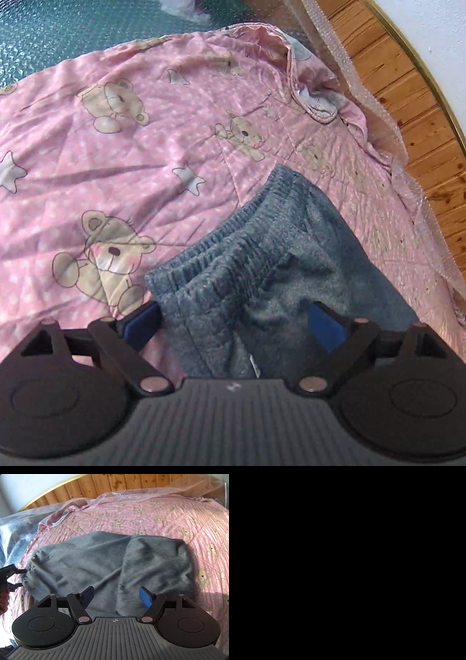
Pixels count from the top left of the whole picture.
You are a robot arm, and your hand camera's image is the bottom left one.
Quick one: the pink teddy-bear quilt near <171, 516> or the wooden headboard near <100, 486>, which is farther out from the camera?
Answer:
wooden headboard
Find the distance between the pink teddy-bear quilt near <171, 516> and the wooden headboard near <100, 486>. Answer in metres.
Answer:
0.434
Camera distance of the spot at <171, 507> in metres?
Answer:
0.414
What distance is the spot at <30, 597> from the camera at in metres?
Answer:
0.289
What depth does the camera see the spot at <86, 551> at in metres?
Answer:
0.312
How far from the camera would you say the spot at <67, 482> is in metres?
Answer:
0.439
